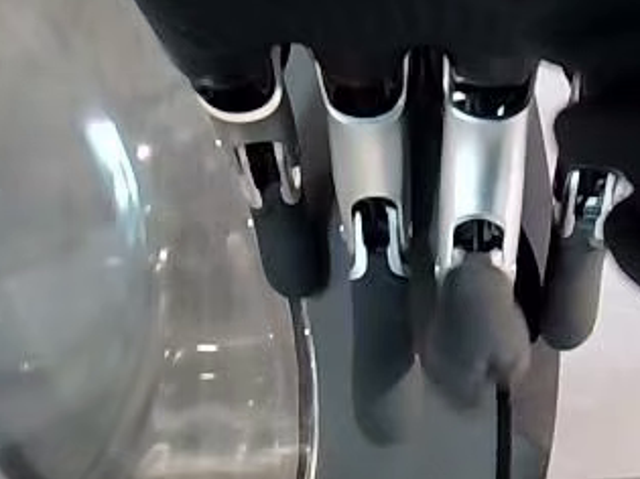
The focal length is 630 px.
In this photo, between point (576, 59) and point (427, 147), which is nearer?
point (576, 59)

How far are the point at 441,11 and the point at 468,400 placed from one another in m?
0.084

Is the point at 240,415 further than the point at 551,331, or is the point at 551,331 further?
the point at 240,415

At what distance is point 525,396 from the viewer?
13.2cm

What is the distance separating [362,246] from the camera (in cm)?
12.7

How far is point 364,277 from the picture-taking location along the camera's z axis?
0.432 feet

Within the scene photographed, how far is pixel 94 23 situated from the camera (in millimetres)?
223

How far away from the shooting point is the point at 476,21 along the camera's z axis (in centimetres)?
8.3

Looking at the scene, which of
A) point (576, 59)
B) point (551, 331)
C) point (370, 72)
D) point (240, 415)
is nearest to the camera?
point (576, 59)

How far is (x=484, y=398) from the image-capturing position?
0.133m

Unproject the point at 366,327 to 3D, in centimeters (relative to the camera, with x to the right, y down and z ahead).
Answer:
(1.0, 1.9, 13.9)

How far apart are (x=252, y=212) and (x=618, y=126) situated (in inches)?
3.31

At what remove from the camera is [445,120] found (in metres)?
0.107

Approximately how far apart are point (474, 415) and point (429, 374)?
0.014 m

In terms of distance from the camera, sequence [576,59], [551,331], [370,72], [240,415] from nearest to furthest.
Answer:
[576,59], [370,72], [551,331], [240,415]

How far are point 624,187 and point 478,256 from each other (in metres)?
0.030

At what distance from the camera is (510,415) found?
13.0 centimetres

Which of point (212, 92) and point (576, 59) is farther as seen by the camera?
point (212, 92)

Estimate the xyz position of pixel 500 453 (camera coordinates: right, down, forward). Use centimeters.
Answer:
(4.0, 4.8, 13.6)

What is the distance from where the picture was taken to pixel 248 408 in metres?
0.202

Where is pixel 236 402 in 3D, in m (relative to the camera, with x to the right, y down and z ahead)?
(-0.026, 0.052, 0.207)

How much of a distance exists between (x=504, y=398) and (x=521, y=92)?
0.064 m

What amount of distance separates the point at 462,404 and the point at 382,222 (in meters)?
0.047
